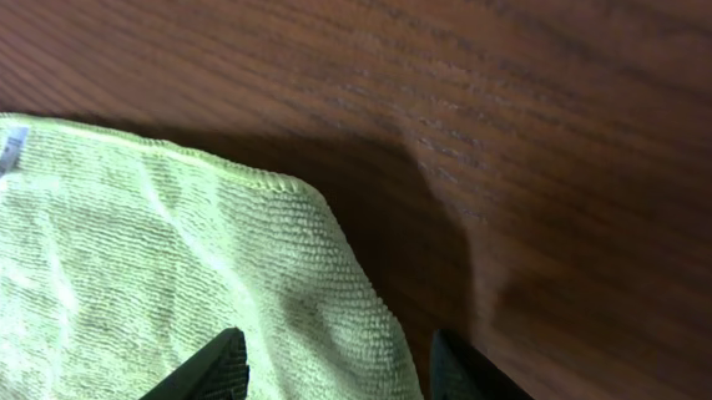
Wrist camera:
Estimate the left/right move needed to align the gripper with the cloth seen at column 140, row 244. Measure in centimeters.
left 7.8

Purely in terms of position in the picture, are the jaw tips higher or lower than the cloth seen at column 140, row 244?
lower

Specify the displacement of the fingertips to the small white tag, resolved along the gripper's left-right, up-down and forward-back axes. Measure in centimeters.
left 14.6, up 2.8, forward 11.0

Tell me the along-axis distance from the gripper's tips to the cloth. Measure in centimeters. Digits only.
7.0

